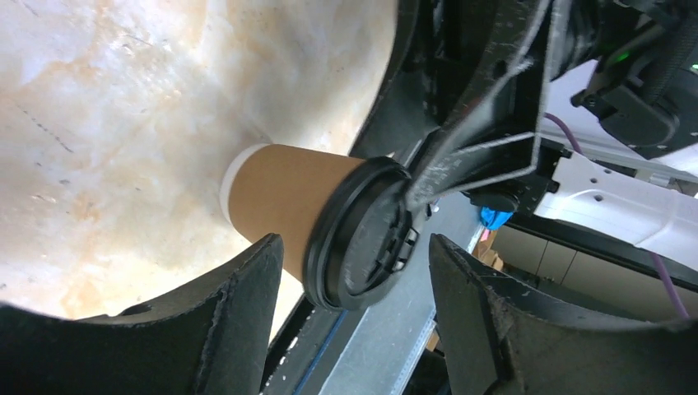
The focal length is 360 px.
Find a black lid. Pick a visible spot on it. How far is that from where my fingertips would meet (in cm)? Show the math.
Where the fingertips would meet: at (355, 243), depth ≈ 14.9 cm
Black lid: at (362, 240), depth ≈ 17.4 cm
Ahead = object depth − fingertip depth = 17.4 − 14.9 = 2.5 cm
Right of the fingertips ≈ 0.4 cm
Down from the fingertips ≈ 0.2 cm
Straight-line distance = √(ahead² + right² + down²) = √(2.5² + 0.4² + 0.2²) = 2.5 cm
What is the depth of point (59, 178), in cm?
14.9
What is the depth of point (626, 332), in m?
0.043
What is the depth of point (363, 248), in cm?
17.8
